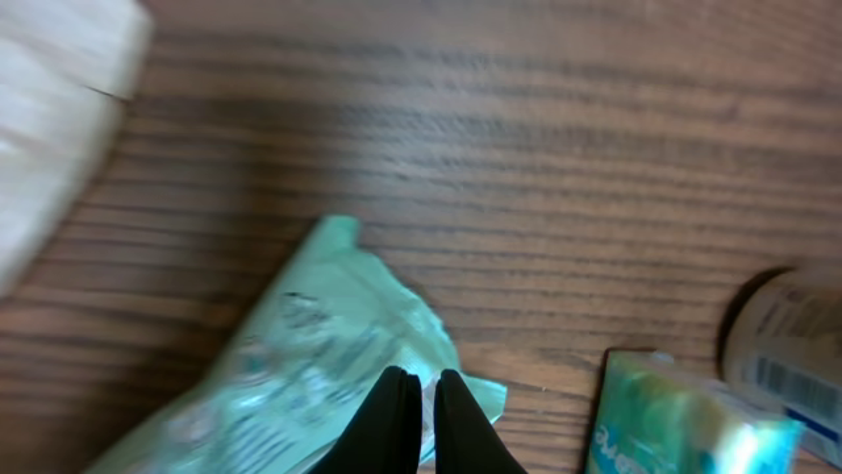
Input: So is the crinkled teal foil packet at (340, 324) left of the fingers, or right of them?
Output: Confirmed: left.
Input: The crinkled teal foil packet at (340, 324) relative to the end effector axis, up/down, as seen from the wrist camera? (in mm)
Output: Approximately 5 millimeters up.
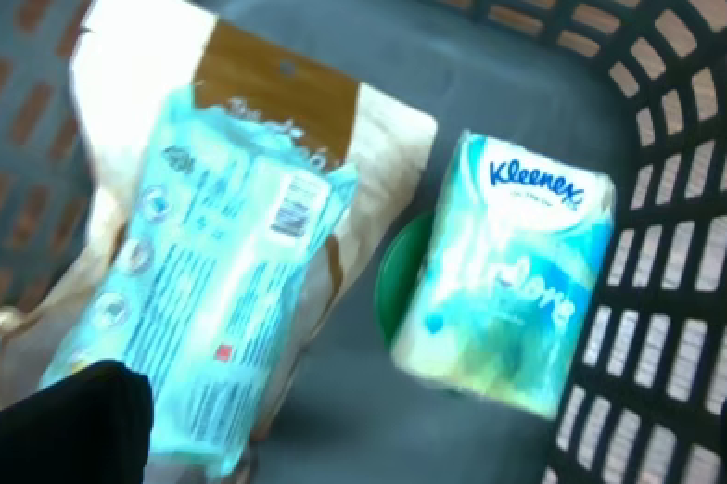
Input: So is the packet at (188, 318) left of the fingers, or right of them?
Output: Confirmed: left.
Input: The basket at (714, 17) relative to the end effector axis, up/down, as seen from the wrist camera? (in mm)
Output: Approximately 31 millimeters up.
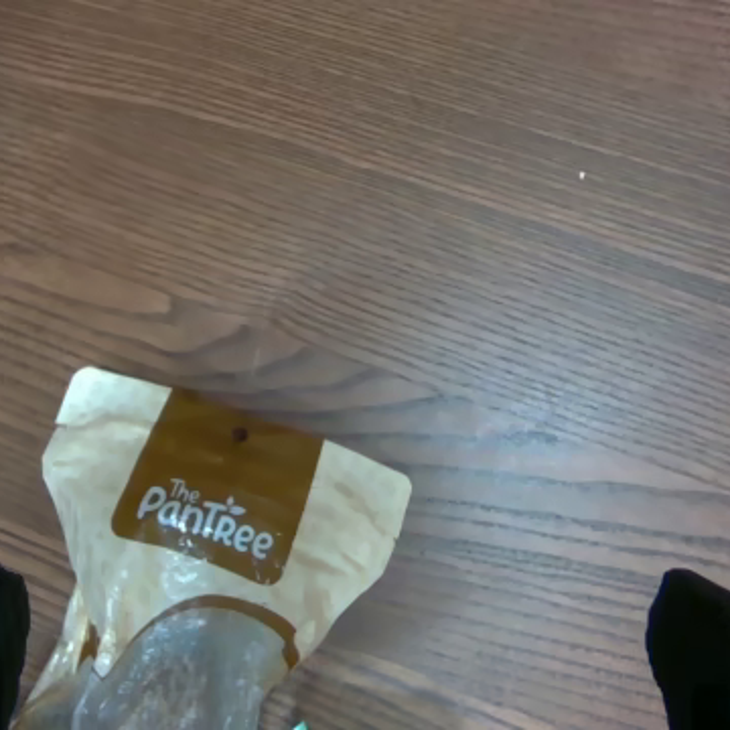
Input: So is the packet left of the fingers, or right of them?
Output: Confirmed: left.
